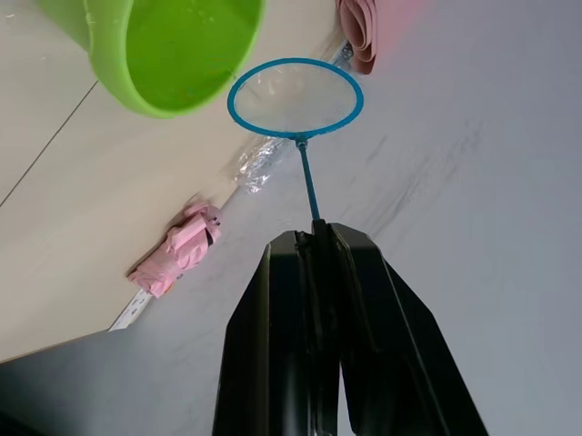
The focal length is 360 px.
Taking depth into account, the point at x=434, y=188 and the point at x=26, y=73 are 582 mm apart.
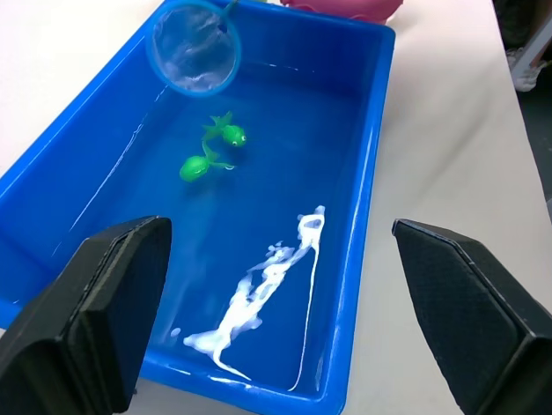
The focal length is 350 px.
Taking depth into account, the tub seen at x=370, y=155 and the point at x=13, y=168 are 190 mm apart.
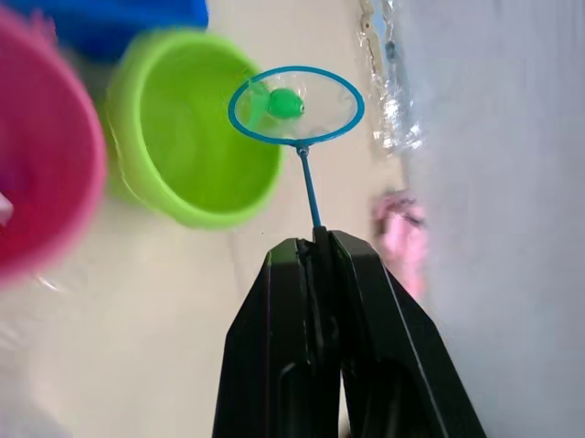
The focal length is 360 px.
Taking depth into account, the green fish seen at x=285, y=102 and the point at x=146, y=57 are 76 mm apart.
